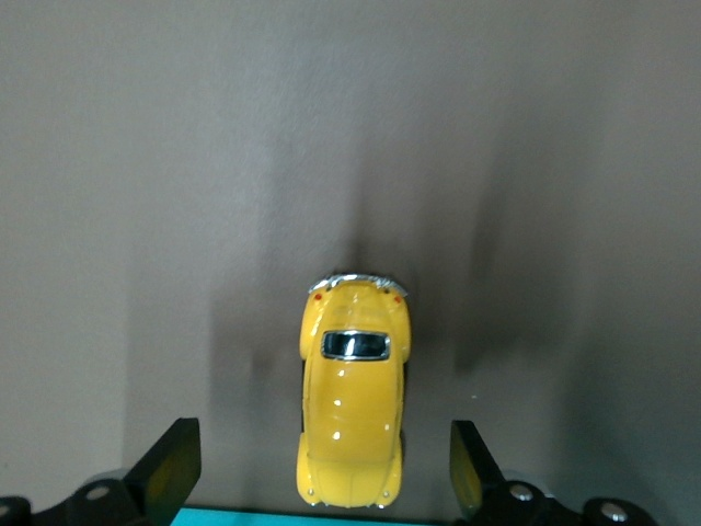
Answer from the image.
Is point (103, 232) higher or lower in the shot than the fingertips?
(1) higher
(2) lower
1
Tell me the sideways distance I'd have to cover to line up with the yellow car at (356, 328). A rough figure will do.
11 mm to the right
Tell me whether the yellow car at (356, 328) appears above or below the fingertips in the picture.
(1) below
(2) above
2
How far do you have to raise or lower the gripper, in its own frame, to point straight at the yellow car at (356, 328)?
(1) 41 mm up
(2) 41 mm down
1
